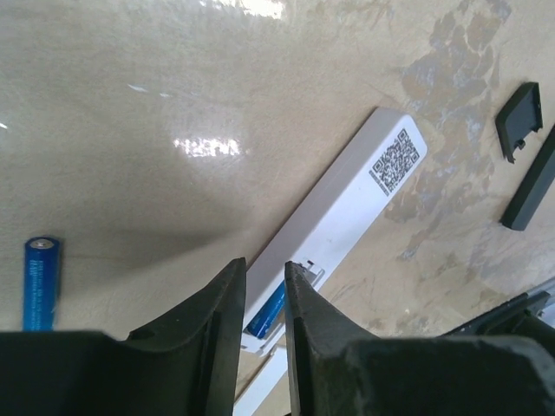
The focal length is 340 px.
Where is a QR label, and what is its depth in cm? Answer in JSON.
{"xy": [400, 158], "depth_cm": 17.5}
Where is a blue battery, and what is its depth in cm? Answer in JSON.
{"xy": [41, 249], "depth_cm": 11.4}
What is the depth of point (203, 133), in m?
0.135
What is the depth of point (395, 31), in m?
0.163
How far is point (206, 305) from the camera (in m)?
0.092
